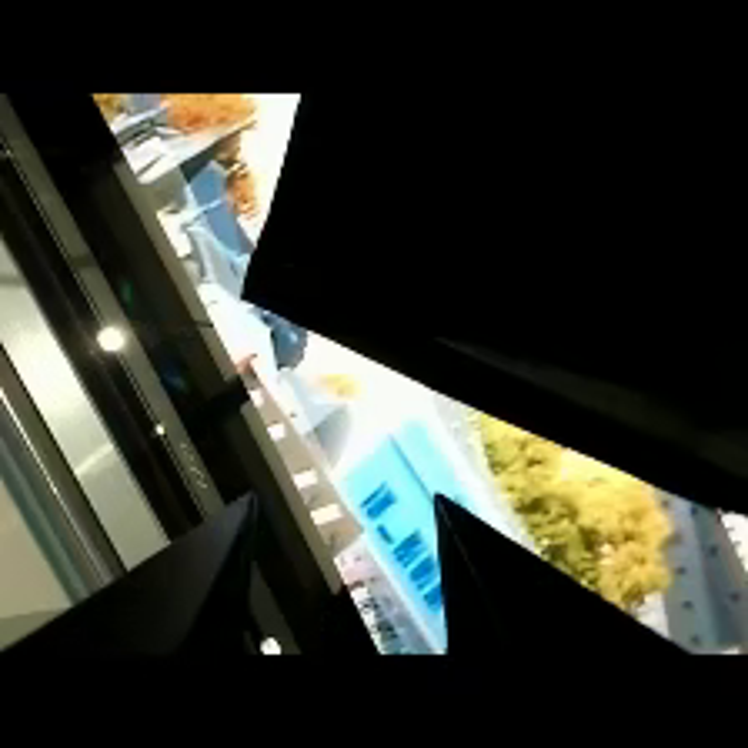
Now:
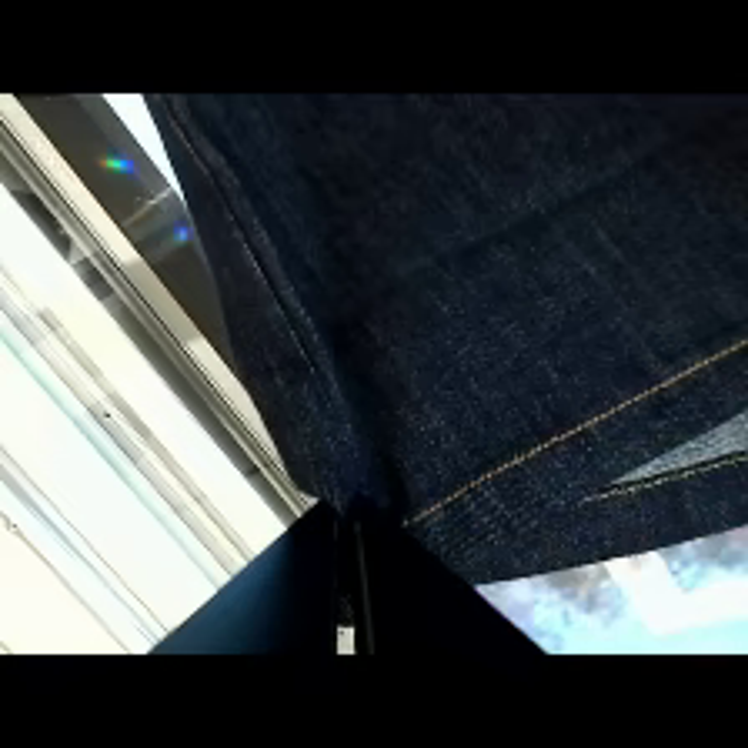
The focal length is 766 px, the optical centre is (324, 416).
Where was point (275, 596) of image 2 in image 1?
on the gripper
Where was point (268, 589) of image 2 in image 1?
on the gripper
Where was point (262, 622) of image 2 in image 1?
on the gripper
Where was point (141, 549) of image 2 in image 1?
out of view
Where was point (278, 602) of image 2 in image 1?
on the gripper
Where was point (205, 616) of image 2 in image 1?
on the gripper
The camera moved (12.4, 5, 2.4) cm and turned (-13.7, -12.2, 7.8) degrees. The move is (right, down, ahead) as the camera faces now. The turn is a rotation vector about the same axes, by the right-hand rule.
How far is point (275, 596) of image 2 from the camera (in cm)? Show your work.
In image 1: it moves with the camera, so can't triangulate
Depth ≈ 13.8 cm
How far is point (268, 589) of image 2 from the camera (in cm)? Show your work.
In image 1: it moves with the camera, so can't triangulate
Depth ≈ 14.1 cm
